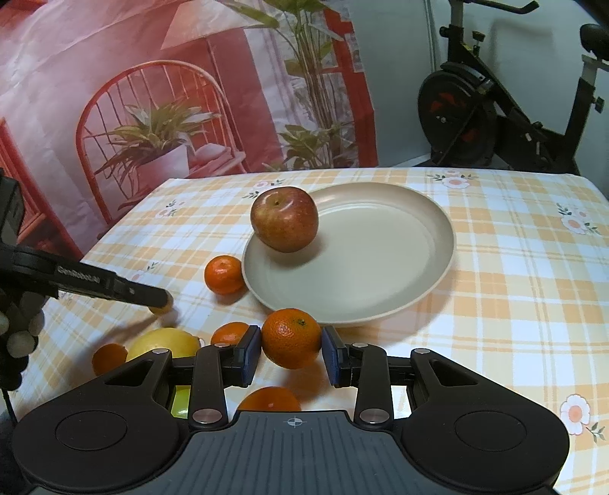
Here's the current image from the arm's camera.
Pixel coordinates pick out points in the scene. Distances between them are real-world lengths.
The direct distance between the point at 486,315 and the point at 358,225 works out to 15.8 centimetres.
The distance separating the point at 472,124 and the point at 477,61 is roughly 28.2 centimetres.
The camera's distance to the point at 477,61 comes out to 69.6 centimetres.
Taking depth into account, the point at 486,286 and the point at 85,75 are 82.3 centimetres apart.
Of the point at 472,124 and the point at 85,75, the one farther from the camera is the point at 472,124.
The point at 358,225 appears at a camera distance of 29.1 centimetres.
